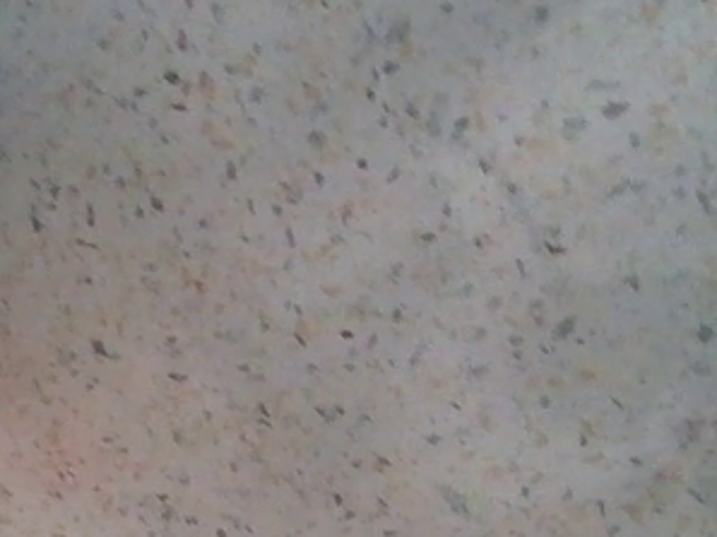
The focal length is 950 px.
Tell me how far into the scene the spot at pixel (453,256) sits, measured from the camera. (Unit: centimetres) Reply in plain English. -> The range from the camera to the spot at pixel (453,256) is 16.1 cm.
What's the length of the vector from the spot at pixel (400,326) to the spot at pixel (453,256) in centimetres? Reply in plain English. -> The distance of the spot at pixel (400,326) from the spot at pixel (453,256) is about 1.6 cm.
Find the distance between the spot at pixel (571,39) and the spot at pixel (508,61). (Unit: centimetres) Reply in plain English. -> The spot at pixel (571,39) and the spot at pixel (508,61) are 1.0 cm apart.
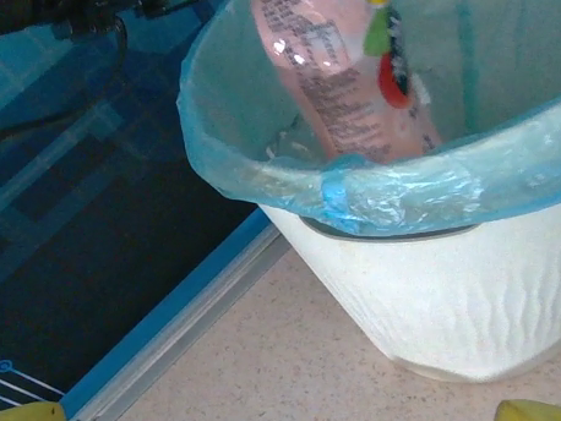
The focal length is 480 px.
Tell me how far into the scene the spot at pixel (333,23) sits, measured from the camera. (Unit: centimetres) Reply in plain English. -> The range from the camera to the spot at pixel (333,23) is 22.2 cm.
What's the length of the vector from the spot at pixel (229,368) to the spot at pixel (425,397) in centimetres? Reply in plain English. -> The distance of the spot at pixel (229,368) from the spot at pixel (425,397) is about 20.9 cm.
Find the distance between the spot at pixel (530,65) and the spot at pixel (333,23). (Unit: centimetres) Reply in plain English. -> The spot at pixel (530,65) and the spot at pixel (333,23) are 21.6 cm apart.
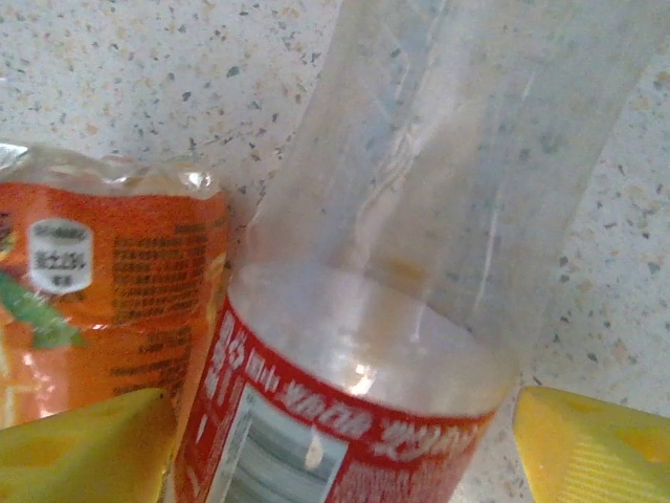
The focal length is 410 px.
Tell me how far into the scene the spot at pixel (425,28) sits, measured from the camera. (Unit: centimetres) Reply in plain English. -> The range from the camera to the spot at pixel (425,28) is 10.7 cm.
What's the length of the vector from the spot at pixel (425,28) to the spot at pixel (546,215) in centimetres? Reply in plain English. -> The distance of the spot at pixel (425,28) from the spot at pixel (546,215) is about 5.8 cm.
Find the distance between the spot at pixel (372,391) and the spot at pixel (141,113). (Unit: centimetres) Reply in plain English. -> The spot at pixel (372,391) and the spot at pixel (141,113) are 12.6 cm apart.
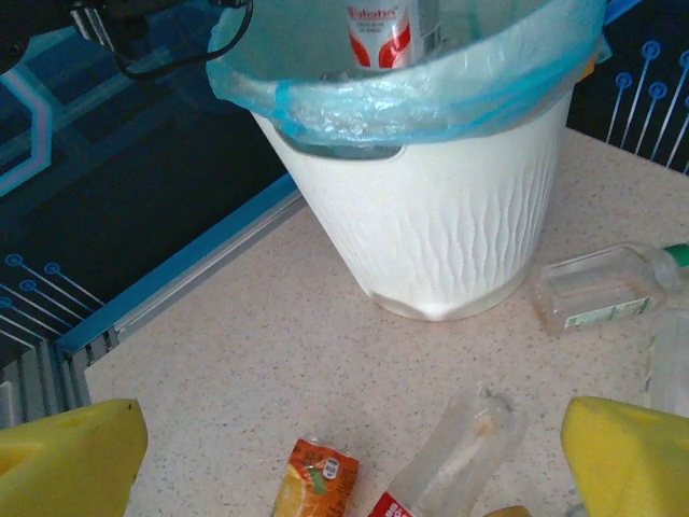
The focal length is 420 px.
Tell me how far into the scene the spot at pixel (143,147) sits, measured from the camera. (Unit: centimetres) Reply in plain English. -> The range from the camera to the spot at pixel (143,147) is 54.2 cm.
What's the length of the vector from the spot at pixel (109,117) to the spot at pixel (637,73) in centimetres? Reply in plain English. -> The distance of the spot at pixel (109,117) from the spot at pixel (637,73) is about 59.8 cm.
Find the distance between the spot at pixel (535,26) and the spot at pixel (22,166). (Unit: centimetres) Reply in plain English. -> The spot at pixel (535,26) and the spot at pixel (22,166) are 54.1 cm apart.
